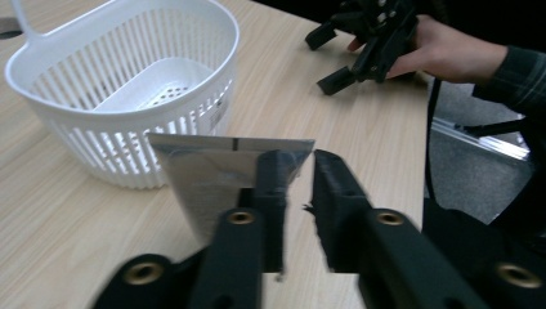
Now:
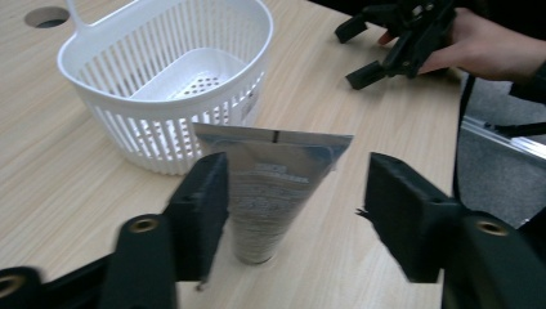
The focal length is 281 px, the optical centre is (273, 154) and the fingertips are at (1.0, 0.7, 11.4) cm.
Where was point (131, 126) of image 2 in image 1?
[92, 140]
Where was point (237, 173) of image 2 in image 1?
[199, 184]
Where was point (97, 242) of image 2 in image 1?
[57, 266]
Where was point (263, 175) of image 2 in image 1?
[227, 185]
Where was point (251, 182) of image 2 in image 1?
[215, 192]
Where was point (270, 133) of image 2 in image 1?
[228, 141]
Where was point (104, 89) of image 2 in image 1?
[64, 103]
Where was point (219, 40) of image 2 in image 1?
[188, 50]
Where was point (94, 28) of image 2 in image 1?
[48, 38]
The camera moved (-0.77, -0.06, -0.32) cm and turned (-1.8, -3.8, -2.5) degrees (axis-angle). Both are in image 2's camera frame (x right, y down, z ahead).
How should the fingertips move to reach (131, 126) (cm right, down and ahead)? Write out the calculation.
In image 1: (92, 140)
Lens distortion: small, but the point shifts too little to triangulate reliably
Depth by eye: about 18.7 cm
Right of the camera = (x - centre x) * depth / focal length = (131 - 273) * 18.7 / 281 = -9.4 cm
Down from the camera = (y - centre y) * depth / focal length = (126 - 154) * 18.7 / 281 = -1.9 cm
From the fingertips = (right, down, depth) - fingertips = (-9.4, -1.9, 18.7) - (1.0, 0.7, 11.4) = (-10.4, -2.6, 7.3) cm
Between the fingers? no
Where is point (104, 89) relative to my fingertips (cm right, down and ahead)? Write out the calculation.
In image 1: (64, 103)
Lens distortion: small, but the point shifts too little to triangulate reliably
Depth by eye: about 22.3 cm
Right of the camera = (x - centre x) * depth / focal length = (104 - 273) * 22.3 / 281 = -13.4 cm
Down from the camera = (y - centre y) * depth / focal length = (89 - 154) * 22.3 / 281 = -5.2 cm
From the fingertips = (right, down, depth) - fingertips = (-13.4, -5.2, 22.3) - (1.0, 0.7, 11.4) = (-14.4, -5.9, 10.9) cm
Between the fingers? no
